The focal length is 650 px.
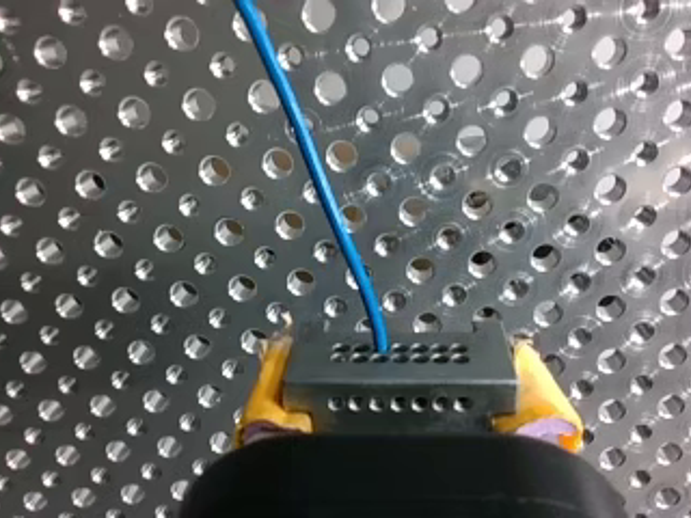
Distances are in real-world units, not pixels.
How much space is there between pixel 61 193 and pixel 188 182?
0.041m

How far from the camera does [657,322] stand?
209mm

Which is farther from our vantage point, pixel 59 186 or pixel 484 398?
pixel 59 186

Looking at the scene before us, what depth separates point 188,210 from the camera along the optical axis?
214 millimetres

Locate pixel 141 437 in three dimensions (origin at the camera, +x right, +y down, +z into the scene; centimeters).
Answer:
(-7.5, 6.6, 24.6)

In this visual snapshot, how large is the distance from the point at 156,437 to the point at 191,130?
0.115 metres

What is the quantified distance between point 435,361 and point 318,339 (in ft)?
0.076

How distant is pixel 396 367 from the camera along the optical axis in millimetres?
116

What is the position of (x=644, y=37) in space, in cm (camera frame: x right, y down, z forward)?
(8.4, -6.2, 18.0)

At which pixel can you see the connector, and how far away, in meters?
[394, 365], 0.117 meters

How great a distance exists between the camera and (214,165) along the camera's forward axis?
0.685ft

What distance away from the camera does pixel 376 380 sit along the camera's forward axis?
11.3 centimetres

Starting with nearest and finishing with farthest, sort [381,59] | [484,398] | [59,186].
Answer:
[484,398] → [381,59] → [59,186]

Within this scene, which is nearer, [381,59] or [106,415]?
[381,59]

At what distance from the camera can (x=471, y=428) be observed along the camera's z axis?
114 mm

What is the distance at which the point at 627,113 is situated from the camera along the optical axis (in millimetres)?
188

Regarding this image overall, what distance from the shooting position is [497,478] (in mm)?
76
